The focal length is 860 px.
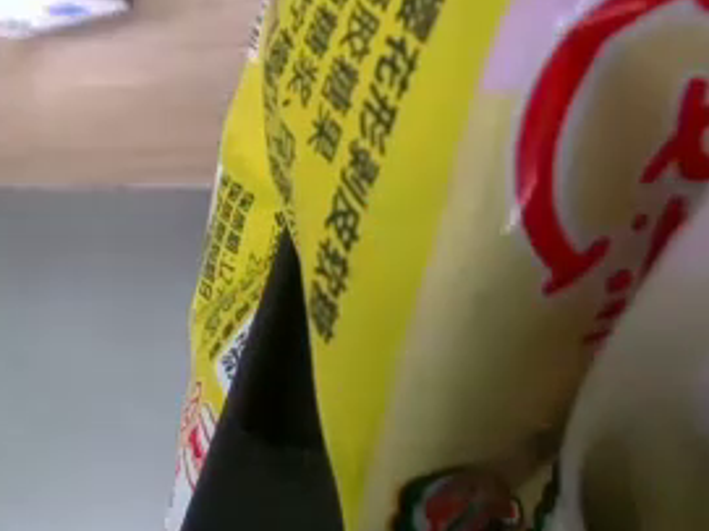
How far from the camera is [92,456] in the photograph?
65.07 inches

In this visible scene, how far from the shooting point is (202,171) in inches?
17.32

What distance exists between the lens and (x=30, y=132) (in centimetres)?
49.9

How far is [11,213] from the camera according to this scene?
166.2 centimetres

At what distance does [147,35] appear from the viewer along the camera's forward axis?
0.444 meters

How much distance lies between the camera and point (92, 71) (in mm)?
467

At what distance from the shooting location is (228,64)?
1.381 feet

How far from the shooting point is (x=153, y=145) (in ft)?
1.489

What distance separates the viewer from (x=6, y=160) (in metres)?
0.514
